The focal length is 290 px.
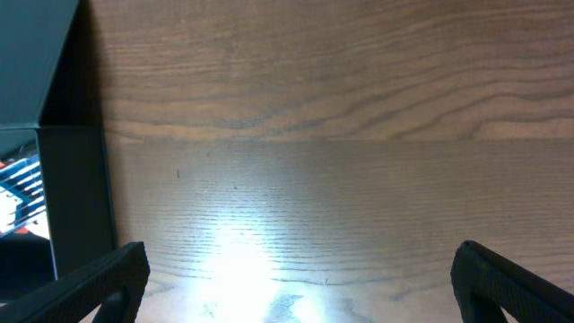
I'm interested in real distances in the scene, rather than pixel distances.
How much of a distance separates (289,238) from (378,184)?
117 millimetres

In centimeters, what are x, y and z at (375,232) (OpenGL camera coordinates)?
(10.0, -8.0, -31.8)

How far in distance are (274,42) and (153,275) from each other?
1.045 ft

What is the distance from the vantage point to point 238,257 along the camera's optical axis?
34.6 cm

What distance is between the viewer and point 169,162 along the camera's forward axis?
0.344 metres

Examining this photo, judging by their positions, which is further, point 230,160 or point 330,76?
point 230,160

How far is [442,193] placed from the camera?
0.303 metres

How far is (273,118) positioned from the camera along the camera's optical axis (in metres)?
0.319

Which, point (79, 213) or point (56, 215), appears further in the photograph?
point (79, 213)

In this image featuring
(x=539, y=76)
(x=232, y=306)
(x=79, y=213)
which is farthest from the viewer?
(x=232, y=306)

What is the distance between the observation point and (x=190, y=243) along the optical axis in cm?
35.4

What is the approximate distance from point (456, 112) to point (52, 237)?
41.6 centimetres

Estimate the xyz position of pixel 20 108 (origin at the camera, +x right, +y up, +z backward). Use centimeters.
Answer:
(-25.9, 5.1, -28.3)

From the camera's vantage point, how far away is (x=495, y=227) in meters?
0.299

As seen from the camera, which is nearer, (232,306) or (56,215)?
(56,215)

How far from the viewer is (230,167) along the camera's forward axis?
334mm

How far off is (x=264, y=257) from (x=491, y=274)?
0.290m

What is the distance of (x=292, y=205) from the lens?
12.92 inches

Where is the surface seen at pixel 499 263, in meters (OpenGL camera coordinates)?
(0.057, -0.027, -0.076)

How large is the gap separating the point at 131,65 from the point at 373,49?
0.892 feet

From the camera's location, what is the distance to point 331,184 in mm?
319

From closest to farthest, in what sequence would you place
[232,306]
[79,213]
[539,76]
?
[539,76]
[79,213]
[232,306]

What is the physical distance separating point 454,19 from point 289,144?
0.670 feet
